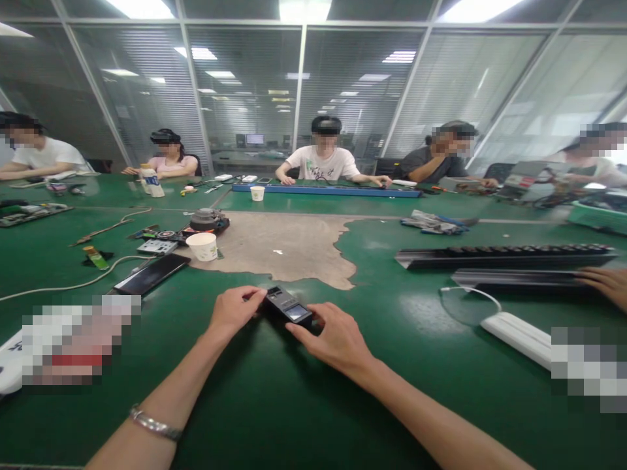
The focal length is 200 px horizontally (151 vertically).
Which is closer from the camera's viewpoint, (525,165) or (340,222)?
(340,222)

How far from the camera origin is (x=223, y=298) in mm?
323

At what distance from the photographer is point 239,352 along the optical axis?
318 mm

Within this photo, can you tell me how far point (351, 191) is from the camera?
1.267m

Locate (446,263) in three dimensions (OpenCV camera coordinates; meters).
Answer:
(0.353, 0.103, 0.625)

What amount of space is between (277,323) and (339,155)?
1703mm

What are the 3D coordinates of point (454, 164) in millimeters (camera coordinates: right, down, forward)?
(1160, -783, 1933)

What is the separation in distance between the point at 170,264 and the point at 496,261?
2.911ft

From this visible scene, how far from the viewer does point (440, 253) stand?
2.106 feet

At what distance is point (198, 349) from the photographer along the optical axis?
0.243 meters

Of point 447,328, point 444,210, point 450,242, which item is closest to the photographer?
point 447,328

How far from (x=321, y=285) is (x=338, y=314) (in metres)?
0.167

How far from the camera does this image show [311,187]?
124.0 cm

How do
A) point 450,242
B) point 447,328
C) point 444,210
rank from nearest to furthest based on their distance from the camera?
point 447,328
point 450,242
point 444,210

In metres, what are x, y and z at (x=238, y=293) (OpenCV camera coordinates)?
(-0.133, 0.135, 0.340)

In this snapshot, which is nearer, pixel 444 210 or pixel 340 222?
pixel 340 222

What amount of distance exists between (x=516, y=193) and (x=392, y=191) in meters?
0.860

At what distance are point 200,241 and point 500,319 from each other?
0.673 metres

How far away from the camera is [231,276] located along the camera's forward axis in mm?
476

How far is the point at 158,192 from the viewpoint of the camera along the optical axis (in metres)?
0.983

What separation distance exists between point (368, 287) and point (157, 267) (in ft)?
1.755

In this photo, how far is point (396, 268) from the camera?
2.009ft
